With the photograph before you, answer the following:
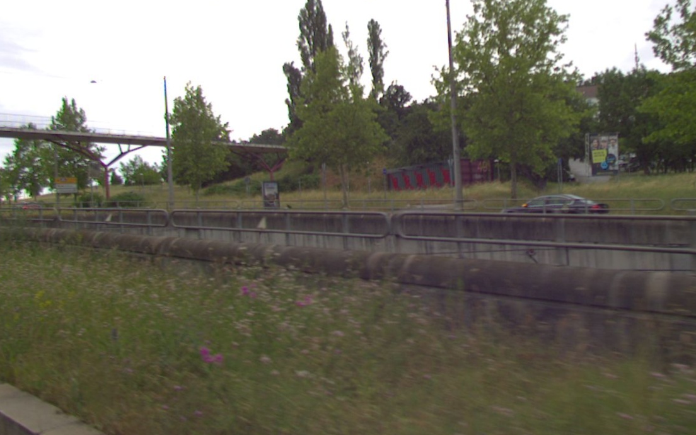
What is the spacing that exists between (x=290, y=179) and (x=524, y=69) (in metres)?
51.5

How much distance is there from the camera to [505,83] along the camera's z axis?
103 ft

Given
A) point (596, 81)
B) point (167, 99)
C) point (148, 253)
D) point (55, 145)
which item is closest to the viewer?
point (148, 253)

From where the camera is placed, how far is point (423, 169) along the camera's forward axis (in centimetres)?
5713

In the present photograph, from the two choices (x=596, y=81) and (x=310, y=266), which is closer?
(x=310, y=266)

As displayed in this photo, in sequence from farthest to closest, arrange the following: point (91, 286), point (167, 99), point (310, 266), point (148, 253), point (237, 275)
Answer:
point (167, 99) → point (148, 253) → point (91, 286) → point (237, 275) → point (310, 266)

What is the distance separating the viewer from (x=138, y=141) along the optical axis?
69.7 meters

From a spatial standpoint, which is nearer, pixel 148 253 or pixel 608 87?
pixel 148 253

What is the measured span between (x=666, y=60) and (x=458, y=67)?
35.9 feet

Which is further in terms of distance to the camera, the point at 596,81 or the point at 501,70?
the point at 596,81

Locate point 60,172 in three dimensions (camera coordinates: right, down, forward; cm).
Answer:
(-3388, -531, 7880)

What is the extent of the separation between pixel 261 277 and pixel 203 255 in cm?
145

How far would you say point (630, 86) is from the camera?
63.4m

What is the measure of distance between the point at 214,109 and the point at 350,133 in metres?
22.2

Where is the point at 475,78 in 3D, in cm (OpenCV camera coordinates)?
(661, -695, 3174)

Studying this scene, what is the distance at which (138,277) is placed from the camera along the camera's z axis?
8341mm

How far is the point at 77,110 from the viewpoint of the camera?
81.1 metres

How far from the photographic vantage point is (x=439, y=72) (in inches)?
1352

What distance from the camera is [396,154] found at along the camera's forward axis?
72477 millimetres

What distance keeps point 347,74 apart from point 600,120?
31498mm

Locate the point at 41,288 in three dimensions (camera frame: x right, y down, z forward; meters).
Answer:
(-3.90, 0.88, 8.56)

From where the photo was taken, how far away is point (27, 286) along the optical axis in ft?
27.7

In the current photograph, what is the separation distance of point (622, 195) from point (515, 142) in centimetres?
636
